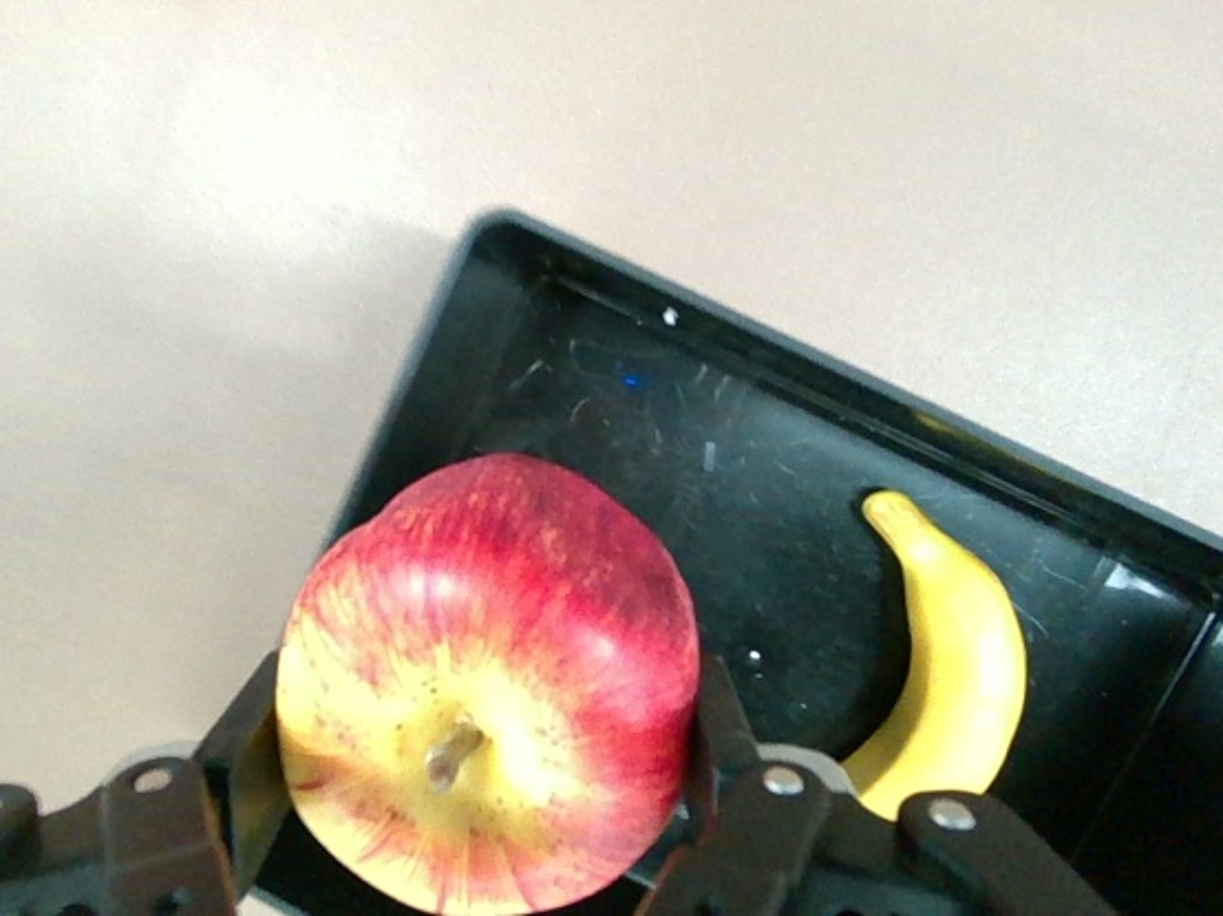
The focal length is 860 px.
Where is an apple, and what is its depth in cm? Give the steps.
Position in the image: (491, 652)
Edge pixels: (281, 656), (692, 713)
Span in pixels = √((692 − 281)² + (713 − 656)²) = 415 px
Actual span ≈ 6.3 cm
Distance from the camera = focal length × actual span / span in pixels = 860 × 6.3 / 415 = 13.1 cm
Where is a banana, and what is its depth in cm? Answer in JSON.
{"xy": [948, 729], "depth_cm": 30.6}
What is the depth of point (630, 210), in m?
0.352
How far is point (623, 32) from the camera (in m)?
0.348
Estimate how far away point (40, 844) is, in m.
0.105
